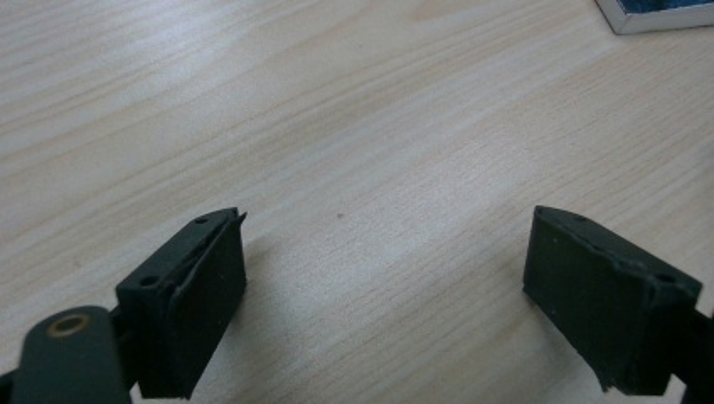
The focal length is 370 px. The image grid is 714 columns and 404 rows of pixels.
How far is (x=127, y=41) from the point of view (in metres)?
0.141

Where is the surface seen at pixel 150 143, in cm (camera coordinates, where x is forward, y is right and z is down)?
(12.2, -6.9, -2.0)

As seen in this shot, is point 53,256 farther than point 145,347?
Yes

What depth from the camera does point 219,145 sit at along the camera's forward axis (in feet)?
0.398

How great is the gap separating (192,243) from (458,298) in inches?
2.76

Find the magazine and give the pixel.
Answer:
(649, 12)

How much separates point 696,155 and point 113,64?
207 millimetres

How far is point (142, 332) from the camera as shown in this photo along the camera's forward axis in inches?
2.40

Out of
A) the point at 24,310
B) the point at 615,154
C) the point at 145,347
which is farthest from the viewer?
the point at 615,154

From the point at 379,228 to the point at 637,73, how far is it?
0.377ft

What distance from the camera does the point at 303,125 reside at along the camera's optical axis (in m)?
0.125

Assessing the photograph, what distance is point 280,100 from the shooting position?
12.9 cm

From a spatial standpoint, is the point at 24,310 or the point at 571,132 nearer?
the point at 24,310

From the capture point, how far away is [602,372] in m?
0.064

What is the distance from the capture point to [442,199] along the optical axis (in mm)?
114

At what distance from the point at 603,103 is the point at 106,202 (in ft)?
0.558

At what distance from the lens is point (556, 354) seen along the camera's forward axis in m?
0.096

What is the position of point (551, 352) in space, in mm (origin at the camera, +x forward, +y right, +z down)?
(96, 51, 40)
